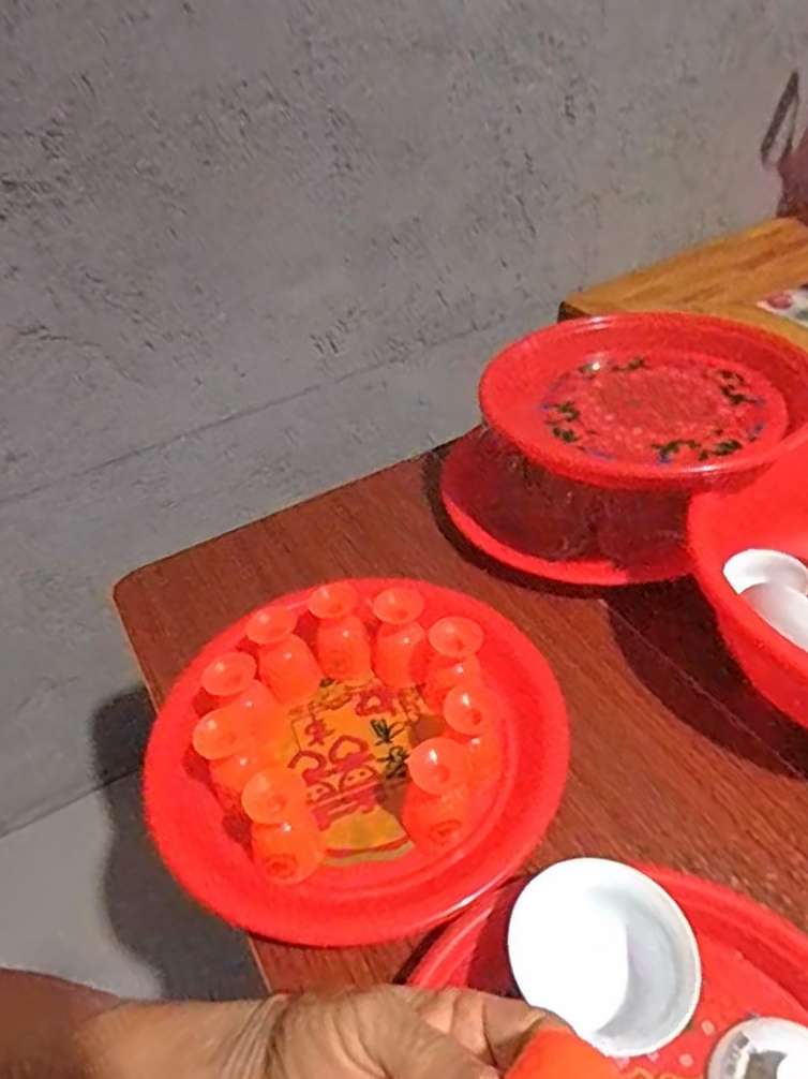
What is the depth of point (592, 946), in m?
0.344
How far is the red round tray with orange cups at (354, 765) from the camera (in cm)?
48.1
